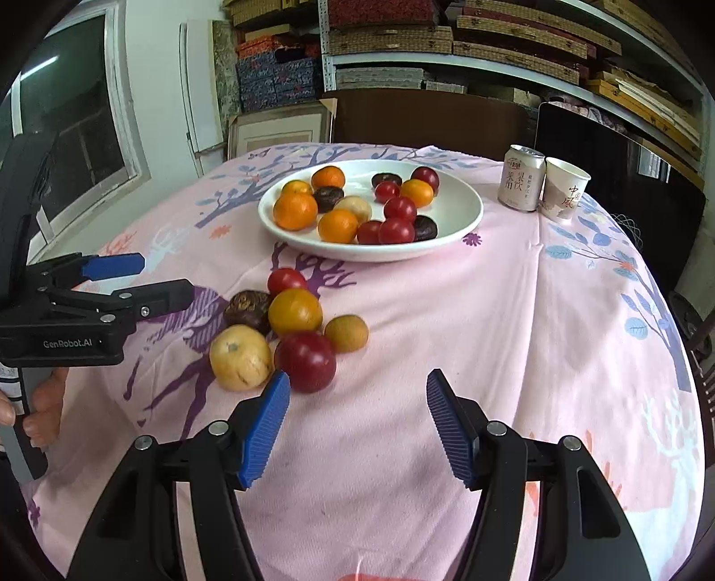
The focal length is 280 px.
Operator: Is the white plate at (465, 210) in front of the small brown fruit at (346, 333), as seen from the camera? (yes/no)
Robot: no
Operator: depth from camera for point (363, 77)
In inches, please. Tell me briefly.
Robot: The depth of point (363, 77) is 36 inches.
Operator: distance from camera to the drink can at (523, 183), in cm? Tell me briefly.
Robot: The depth of the drink can at (523, 183) is 30 centimetres.
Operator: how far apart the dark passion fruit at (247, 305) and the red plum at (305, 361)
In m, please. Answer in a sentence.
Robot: The straight-line distance between the dark passion fruit at (247, 305) and the red plum at (305, 361) is 0.08 metres.
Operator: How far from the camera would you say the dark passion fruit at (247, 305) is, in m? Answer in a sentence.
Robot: The distance between the lens and the dark passion fruit at (247, 305) is 0.19 metres.
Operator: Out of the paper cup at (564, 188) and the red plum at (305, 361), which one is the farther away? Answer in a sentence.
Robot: Of the paper cup at (564, 188) and the red plum at (305, 361), the more remote from the camera is the paper cup.
